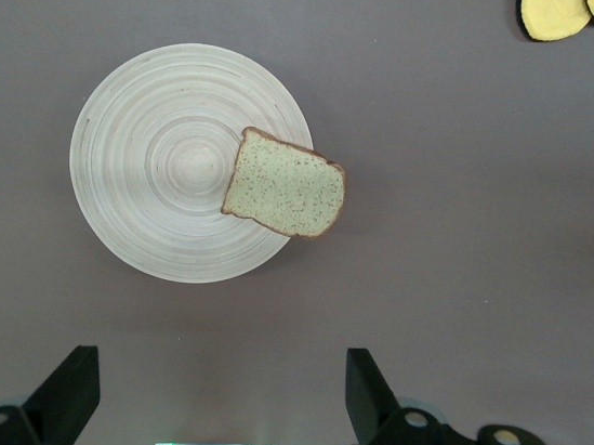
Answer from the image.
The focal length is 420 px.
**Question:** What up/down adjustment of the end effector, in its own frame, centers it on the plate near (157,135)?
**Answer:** up: 10.8cm

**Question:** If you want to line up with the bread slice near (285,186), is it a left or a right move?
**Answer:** right

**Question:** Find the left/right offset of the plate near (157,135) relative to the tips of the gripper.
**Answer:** left: 11.0cm

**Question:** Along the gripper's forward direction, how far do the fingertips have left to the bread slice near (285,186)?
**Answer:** 35.7cm

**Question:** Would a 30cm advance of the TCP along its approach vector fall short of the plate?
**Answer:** yep

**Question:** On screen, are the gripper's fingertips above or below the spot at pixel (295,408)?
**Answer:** above

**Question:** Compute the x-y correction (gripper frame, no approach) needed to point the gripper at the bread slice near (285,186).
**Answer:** right: 5.1cm, up: 4.4cm

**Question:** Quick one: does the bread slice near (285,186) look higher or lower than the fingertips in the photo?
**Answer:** higher

